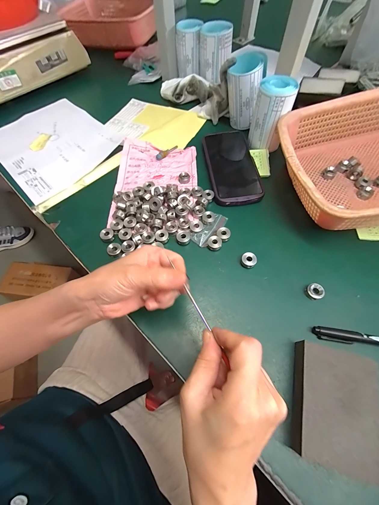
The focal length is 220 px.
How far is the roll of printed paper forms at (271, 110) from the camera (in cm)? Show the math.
Edges: (282, 75), (261, 149)
Physical span: about 13.1 cm
Span in pixels = sqrt((282 - 261)^2 + (149 - 75)^2) = 77 px
Distance from the camera = focal length * physical span / span in pixels = 220 * 13.1 / 77 = 37.4 cm
